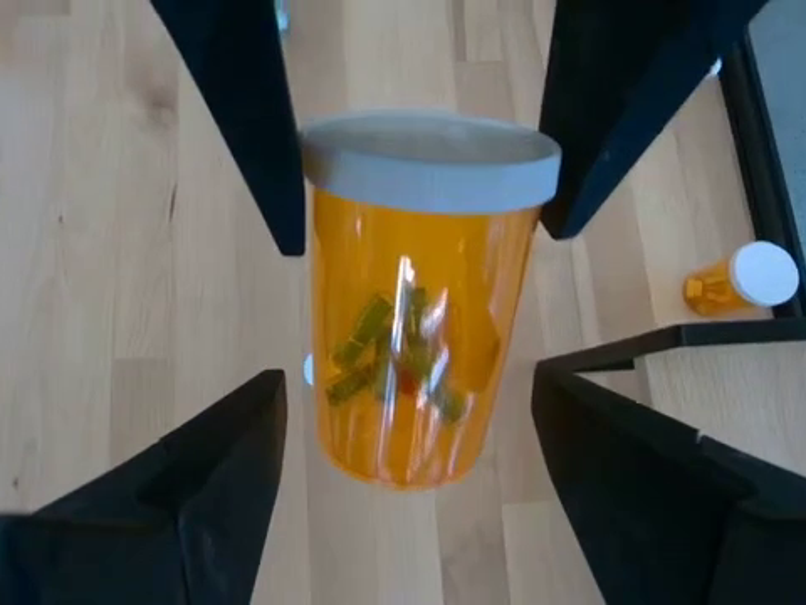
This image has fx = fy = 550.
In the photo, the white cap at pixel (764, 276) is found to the right of the gripper.
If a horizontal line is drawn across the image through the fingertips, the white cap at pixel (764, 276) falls above it.
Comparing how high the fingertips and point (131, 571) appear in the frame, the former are higher.
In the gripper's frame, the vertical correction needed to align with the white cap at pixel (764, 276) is 2.2 inches down.
